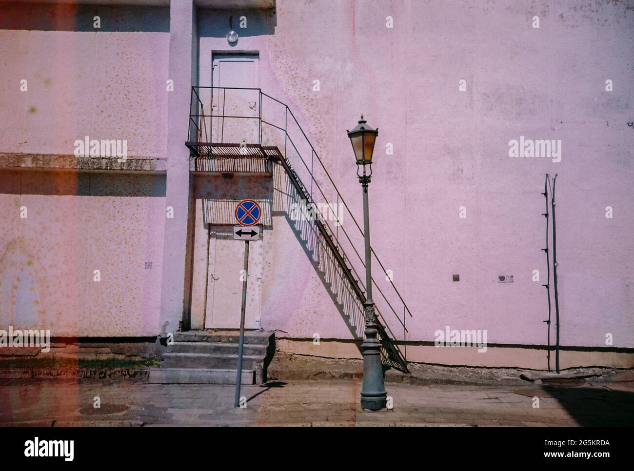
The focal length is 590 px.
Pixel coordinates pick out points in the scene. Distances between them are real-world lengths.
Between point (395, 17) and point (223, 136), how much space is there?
4781mm

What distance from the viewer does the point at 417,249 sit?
13.0m

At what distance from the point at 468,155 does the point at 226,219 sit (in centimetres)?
563

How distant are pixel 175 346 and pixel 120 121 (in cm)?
529

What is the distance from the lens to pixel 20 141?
1328 cm

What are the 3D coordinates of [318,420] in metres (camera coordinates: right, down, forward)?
(0.02, 2.81, 8.94)

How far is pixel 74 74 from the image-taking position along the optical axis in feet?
44.1

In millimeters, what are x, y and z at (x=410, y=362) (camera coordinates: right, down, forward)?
(2067, 2786, 12914)

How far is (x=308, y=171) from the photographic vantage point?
43.4ft

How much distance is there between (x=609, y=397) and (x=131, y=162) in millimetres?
10927

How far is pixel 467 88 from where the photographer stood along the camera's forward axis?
1323cm

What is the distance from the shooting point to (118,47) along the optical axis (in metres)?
13.5

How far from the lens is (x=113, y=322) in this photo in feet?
42.7

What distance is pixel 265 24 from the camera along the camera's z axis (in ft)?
44.2

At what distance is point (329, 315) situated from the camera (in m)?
13.0

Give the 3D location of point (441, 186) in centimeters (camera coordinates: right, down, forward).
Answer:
(278, -109, 1309)

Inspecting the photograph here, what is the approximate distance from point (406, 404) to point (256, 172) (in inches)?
235

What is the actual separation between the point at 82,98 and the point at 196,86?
2632 mm
